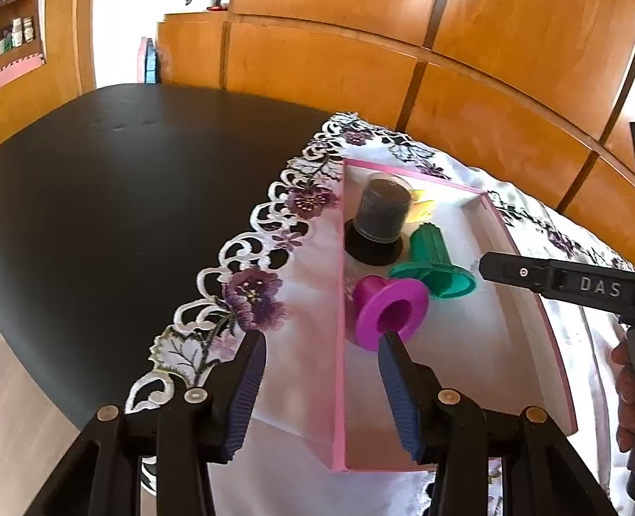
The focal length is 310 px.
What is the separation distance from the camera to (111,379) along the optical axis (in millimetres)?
160

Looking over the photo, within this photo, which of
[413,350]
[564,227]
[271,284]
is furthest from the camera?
[564,227]

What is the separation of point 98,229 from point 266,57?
1.523 feet

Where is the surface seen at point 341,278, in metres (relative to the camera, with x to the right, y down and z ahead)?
(0.017, 0.014, 0.209)

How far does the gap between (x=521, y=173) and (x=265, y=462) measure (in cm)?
61.7

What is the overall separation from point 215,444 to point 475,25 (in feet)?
1.931

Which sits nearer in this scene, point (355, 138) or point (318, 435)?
point (318, 435)

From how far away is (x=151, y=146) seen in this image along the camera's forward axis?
0.365 metres

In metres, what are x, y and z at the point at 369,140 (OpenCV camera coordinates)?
(0.080, -0.181, 0.440)

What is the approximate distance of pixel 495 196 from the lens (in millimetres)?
409

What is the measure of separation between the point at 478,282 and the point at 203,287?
0.250 metres

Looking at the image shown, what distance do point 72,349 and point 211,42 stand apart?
63.3 centimetres

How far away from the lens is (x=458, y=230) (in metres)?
0.321

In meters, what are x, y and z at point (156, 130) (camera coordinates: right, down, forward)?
(-0.253, -0.200, 0.401)

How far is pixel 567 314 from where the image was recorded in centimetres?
27.0

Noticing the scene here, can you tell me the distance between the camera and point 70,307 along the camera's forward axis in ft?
0.615

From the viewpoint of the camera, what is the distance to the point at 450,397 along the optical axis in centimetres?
7.4

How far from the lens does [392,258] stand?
26.6 cm

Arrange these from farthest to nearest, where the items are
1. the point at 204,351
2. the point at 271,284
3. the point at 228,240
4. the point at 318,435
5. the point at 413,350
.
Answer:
the point at 228,240, the point at 271,284, the point at 413,350, the point at 204,351, the point at 318,435

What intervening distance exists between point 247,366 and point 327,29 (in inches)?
22.30

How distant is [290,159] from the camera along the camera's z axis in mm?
375

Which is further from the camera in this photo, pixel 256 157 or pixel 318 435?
pixel 256 157

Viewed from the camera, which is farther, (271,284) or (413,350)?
(271,284)
